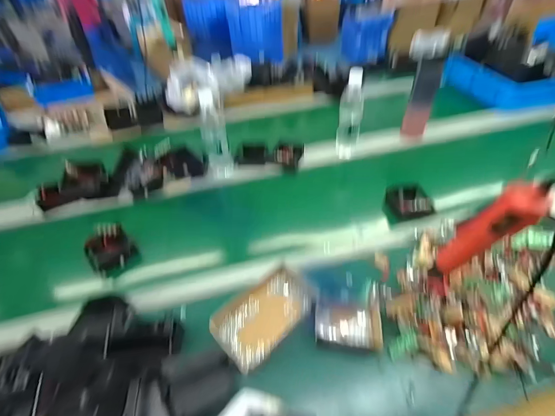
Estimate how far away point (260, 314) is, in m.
0.50
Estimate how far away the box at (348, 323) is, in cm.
50.6
